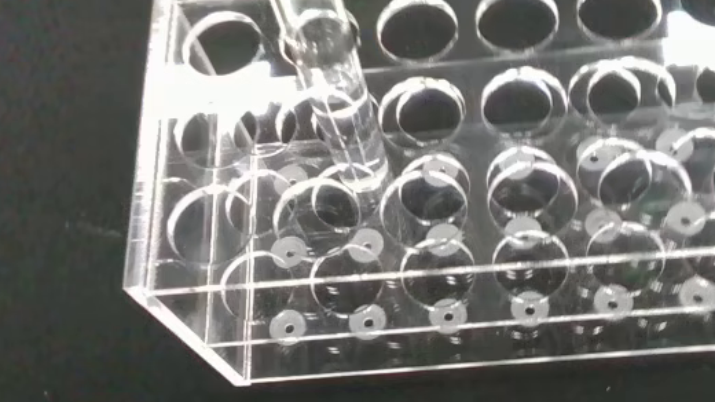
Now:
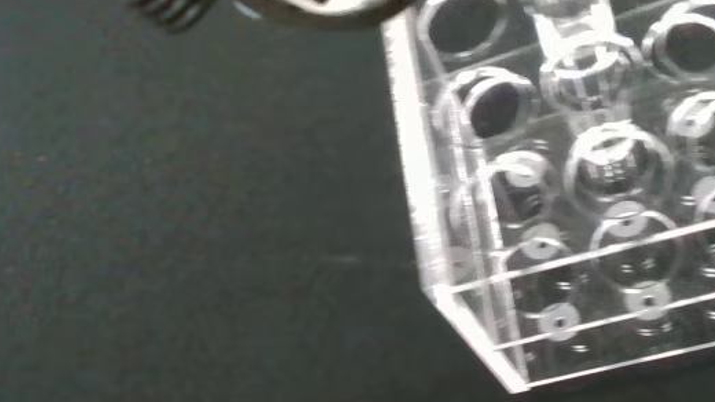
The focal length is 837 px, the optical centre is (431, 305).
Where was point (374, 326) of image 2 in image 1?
[121, 303]
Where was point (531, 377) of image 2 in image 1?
[253, 374]
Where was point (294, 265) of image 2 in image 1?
[56, 229]
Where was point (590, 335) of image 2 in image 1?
[314, 345]
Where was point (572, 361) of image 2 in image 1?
[293, 366]
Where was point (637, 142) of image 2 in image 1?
[393, 179]
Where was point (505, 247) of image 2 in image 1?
[258, 250]
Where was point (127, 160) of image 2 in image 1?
out of view
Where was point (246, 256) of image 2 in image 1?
[10, 211]
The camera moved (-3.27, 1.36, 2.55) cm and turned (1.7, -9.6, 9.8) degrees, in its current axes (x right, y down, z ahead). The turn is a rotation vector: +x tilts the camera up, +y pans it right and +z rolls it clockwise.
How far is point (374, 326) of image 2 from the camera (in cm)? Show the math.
Same point in image 1: (121, 303)
Lens distortion: small
Without the rotation = (121, 303) rotated by (-1.7, 9.6, -9.8) degrees = (278, 366)
Shift in x = 278 − 374 = -96 px
Pixels from centre = 278 − 431 = -153 px
Depth = (focal length × move right − pixels from centre × move ahead) / shift = (837 × (-3.27) − (-153) × 2.55) / (-96) = (-2736.99 − (-390.15)) / (-96) = -2346.84 / (-96) = 24.4 cm
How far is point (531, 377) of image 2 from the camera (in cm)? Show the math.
Same point in image 1: (253, 374)
Lens distortion: small
Without the rotation = (253, 374) rotated by (-1.7, 9.6, -9.8) degrees = (411, 414)
Shift in x = 411 − 531 = -120 px
Pixels from centre = 411 − 431 = -20 px
Depth = (focal length × move right − pixels from centre × move ahead) / shift = (837 × (-3.27) − (-20) × 2.55) / (-120) = (-2736.99 − (-51)) / (-120) = -2685.99 / (-120) = 22.4 cm
